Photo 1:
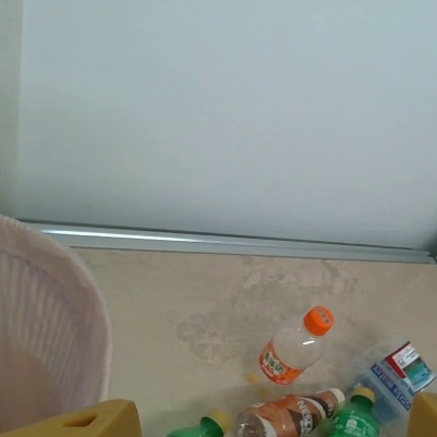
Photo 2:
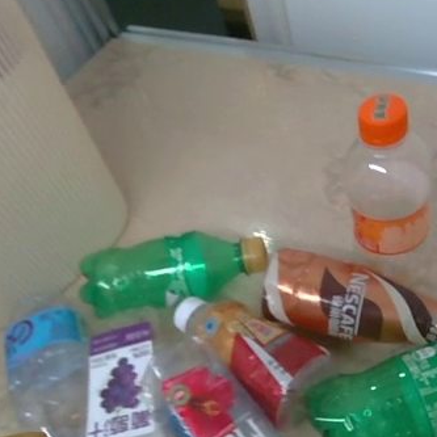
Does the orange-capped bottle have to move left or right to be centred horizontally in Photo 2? Left
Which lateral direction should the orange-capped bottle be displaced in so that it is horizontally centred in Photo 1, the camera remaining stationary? Left
